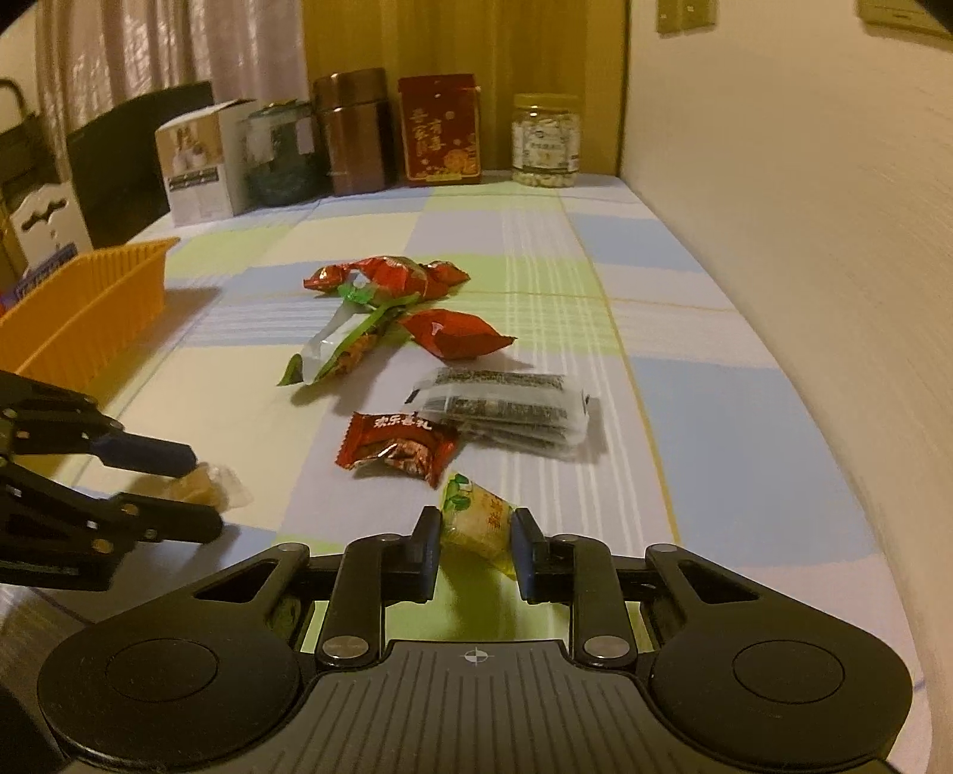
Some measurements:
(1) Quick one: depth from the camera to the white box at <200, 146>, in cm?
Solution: 49.1 centimetres
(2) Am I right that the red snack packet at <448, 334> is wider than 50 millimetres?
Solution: no
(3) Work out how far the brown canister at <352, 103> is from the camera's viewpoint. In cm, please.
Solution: 50.1 centimetres
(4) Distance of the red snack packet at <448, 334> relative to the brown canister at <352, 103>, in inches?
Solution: 19.3 inches
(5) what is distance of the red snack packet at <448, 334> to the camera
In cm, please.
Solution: 25.2 centimetres
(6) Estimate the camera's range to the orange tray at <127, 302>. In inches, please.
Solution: 11.8 inches
